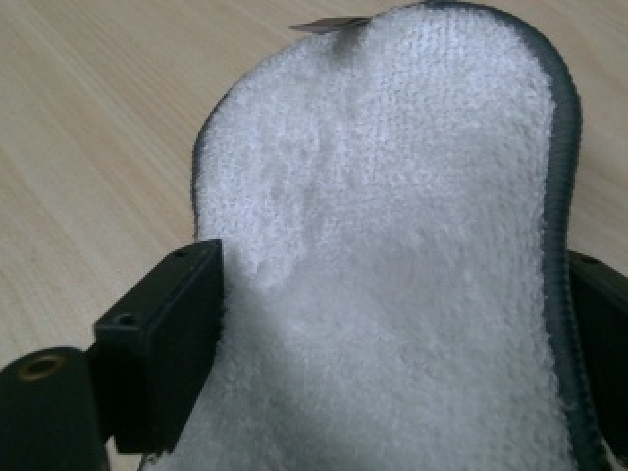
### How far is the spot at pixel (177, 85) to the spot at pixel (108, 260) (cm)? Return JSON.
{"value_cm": 6.2}

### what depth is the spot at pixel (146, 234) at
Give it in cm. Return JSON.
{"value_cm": 12.6}

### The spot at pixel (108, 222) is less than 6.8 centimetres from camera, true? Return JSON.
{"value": false}

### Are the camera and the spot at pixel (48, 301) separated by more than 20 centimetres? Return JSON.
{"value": false}

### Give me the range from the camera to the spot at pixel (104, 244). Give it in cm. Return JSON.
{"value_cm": 12.6}

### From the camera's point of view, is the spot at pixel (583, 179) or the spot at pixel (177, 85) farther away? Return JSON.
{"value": "spot at pixel (177, 85)"}

